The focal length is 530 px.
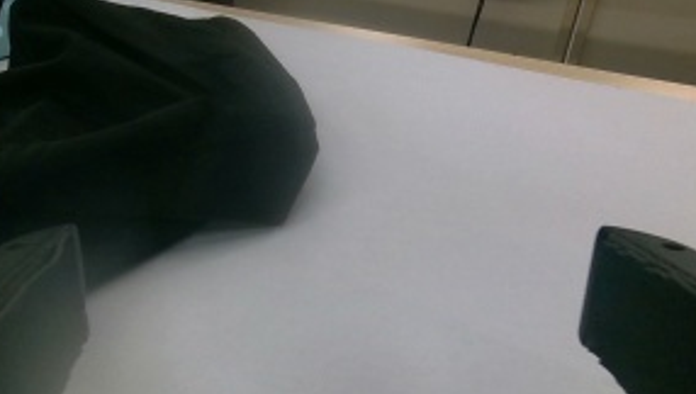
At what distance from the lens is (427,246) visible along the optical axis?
0.771 ft

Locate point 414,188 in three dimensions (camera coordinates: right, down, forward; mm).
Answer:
(33, -4, 275)

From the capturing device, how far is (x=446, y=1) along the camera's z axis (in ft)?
4.859

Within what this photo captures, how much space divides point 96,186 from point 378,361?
0.121m

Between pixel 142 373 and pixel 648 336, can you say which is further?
pixel 142 373

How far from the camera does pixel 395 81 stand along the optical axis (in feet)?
1.317

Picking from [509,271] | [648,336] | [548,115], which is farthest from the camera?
[548,115]

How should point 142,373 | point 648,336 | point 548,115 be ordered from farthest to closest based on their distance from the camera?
point 548,115, point 142,373, point 648,336

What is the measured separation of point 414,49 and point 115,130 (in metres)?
0.324

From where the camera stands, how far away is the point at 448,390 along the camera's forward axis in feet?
0.565

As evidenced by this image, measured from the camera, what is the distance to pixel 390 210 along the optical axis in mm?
258

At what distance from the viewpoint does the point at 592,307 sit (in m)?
0.095

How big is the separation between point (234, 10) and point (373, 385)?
0.533 m

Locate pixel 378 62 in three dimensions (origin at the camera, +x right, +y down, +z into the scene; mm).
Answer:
(23, -110, 439)

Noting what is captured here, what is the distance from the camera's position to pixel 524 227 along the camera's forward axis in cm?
25.2

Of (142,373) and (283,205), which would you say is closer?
(142,373)

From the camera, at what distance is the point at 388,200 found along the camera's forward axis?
264 mm

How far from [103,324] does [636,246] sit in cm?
16.8

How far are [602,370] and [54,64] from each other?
0.252m

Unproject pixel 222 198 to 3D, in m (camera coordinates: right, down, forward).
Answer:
(-0.054, 0.001, 0.222)

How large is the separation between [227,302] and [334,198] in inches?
3.39

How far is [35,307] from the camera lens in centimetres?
7.0

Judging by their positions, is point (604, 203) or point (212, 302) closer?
point (212, 302)
